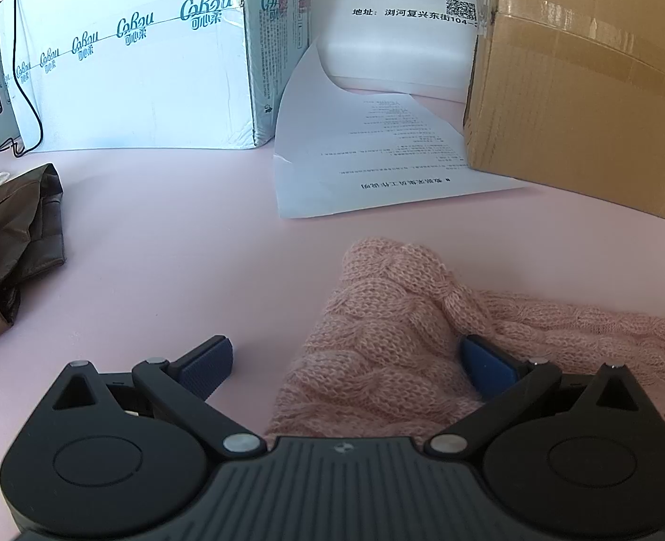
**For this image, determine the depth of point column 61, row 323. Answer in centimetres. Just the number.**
16.3

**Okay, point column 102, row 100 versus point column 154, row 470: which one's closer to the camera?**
point column 154, row 470

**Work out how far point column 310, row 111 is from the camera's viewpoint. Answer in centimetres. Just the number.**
34.1

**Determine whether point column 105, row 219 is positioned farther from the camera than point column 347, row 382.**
yes

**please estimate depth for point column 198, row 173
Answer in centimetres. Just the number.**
28.3

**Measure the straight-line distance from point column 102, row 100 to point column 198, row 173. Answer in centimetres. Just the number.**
18.1

